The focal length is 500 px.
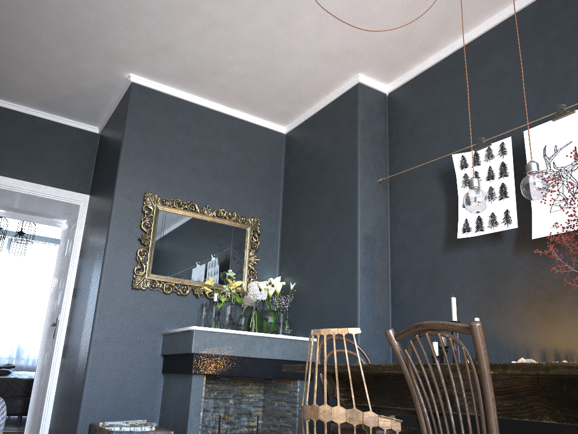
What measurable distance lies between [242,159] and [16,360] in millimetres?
5998

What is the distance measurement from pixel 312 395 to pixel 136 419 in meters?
1.27

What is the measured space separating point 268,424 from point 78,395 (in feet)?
4.68

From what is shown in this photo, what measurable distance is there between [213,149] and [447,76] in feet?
6.62

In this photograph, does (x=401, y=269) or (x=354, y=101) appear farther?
(x=354, y=101)

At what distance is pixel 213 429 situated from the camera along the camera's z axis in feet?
12.4

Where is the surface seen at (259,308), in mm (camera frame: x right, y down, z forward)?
(-235, 672, 4043)

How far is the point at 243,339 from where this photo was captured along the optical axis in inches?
137

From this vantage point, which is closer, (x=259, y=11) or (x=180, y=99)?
(x=259, y=11)

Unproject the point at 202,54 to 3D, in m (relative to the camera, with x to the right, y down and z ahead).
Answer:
(-0.66, -1.30, 3.82)

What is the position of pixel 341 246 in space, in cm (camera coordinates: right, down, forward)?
(40, 16, 375)

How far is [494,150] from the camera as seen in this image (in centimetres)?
300

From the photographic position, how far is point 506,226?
283 cm

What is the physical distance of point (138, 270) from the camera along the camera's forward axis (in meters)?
3.79

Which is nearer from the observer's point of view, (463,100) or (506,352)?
(506,352)

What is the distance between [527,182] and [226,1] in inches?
88.1

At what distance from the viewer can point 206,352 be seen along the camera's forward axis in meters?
3.31

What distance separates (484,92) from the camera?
3277mm

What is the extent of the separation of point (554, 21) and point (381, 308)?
6.89 feet

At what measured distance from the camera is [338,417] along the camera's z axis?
179 cm

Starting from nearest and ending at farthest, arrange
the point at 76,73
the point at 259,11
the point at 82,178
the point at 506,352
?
the point at 506,352 < the point at 259,11 < the point at 76,73 < the point at 82,178

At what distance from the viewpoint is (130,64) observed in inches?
157

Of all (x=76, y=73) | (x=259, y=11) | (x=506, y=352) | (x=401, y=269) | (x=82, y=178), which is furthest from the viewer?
(x=82, y=178)
